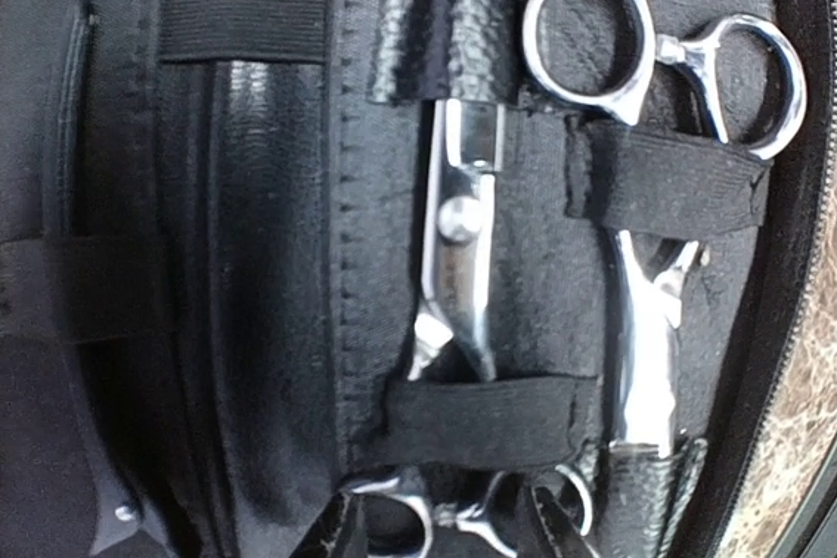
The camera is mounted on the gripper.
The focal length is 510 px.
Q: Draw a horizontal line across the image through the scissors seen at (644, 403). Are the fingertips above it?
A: no
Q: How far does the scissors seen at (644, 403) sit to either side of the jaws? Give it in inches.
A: right 1.5 inches
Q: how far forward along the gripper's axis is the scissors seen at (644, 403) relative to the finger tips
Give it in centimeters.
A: around 0.6 centimeters
